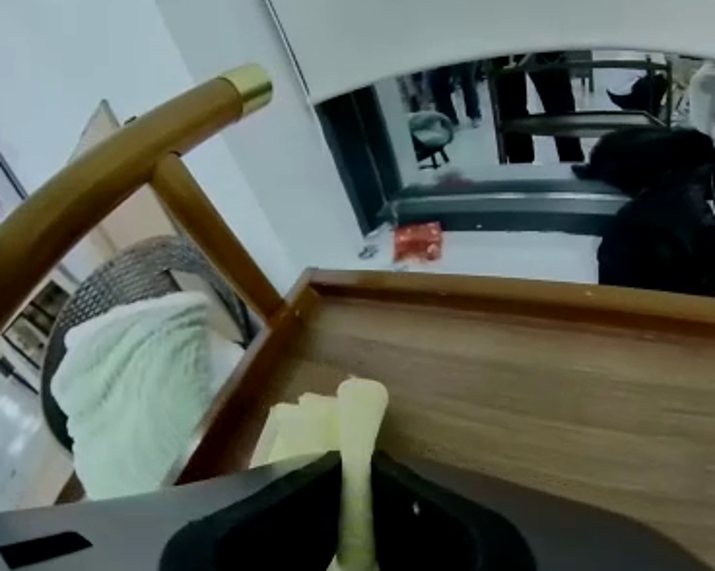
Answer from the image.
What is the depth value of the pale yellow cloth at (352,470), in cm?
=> Approximately 9.4 centimetres.
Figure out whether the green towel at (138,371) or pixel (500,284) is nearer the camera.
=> Pixel (500,284) is the nearer one.
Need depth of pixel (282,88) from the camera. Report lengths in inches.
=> About 19.2 inches.
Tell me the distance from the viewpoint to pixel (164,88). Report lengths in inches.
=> It's about 15.2 inches away.
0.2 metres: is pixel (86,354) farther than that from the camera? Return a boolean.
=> true
